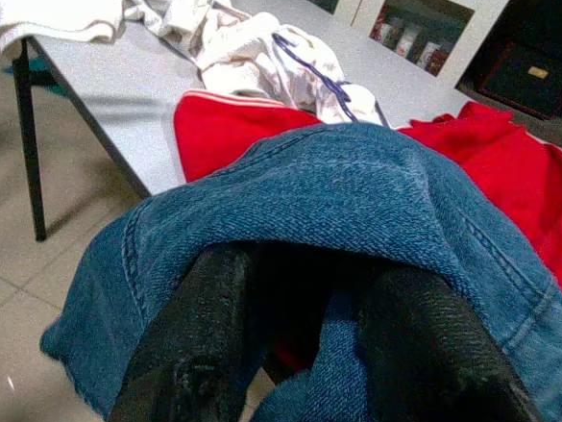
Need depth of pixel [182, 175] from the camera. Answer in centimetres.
31.5 cm
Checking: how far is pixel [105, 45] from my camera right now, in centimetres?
45.4 cm
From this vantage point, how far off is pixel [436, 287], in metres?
0.066 m
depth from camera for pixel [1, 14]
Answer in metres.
0.426 m
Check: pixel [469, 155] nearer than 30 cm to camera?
no
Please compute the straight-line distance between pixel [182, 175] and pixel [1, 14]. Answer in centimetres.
31.8 cm
